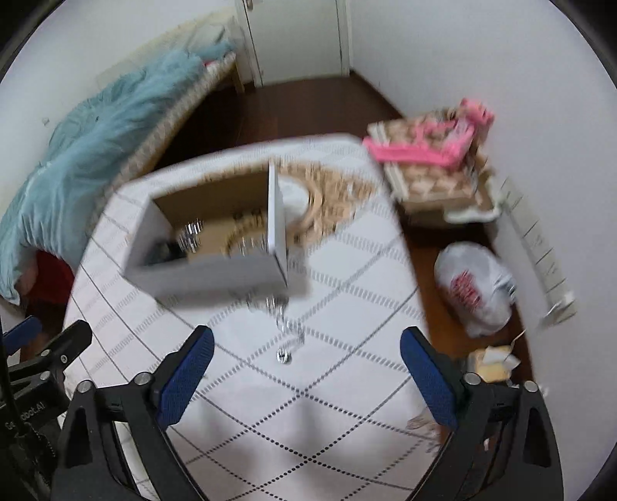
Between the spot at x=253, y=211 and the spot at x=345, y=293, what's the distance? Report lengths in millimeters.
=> approx. 162mm
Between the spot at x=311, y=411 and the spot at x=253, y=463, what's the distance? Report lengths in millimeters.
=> approx. 81mm
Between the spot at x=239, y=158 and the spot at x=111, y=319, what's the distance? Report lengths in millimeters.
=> approx. 344mm
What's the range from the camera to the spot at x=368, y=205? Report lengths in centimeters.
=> approx. 29.7cm
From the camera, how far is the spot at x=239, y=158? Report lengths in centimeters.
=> approx. 38.8cm
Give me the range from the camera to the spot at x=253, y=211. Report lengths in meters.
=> approx. 0.306m
